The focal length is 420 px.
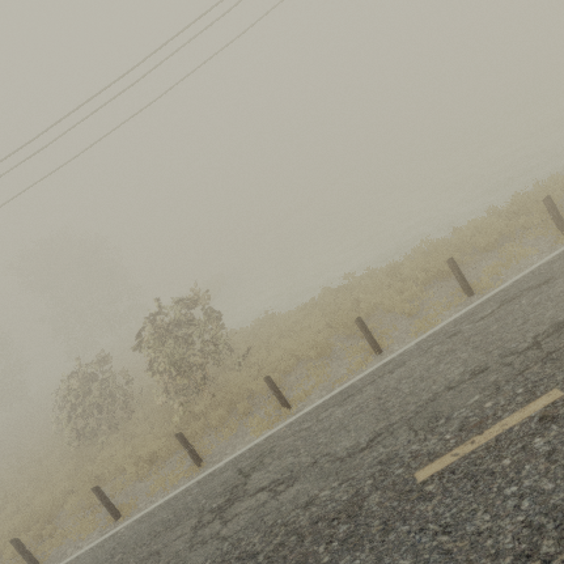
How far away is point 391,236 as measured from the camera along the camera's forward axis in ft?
69.3

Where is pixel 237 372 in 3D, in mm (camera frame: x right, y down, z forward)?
(-1527, 3014, 14074)

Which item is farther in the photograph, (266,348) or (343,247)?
(343,247)

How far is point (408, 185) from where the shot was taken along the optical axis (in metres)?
32.0

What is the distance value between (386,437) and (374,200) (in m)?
30.0

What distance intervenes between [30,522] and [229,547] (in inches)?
379

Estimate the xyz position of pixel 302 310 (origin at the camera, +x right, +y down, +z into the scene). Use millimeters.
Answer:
(760, 1086, 16211)

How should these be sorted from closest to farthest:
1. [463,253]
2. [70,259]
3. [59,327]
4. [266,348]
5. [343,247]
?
[463,253], [266,348], [343,247], [59,327], [70,259]

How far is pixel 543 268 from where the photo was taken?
29.7ft

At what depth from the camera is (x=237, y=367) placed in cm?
1459

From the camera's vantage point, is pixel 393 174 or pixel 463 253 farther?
pixel 393 174

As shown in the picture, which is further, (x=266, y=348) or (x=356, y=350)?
(x=266, y=348)

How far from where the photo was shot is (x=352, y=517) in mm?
5920

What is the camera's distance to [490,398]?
647 cm

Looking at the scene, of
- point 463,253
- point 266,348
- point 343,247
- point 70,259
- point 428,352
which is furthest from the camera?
point 70,259

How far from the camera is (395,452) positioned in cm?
658

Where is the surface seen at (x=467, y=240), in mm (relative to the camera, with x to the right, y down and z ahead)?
(5263, -1213, 12317)
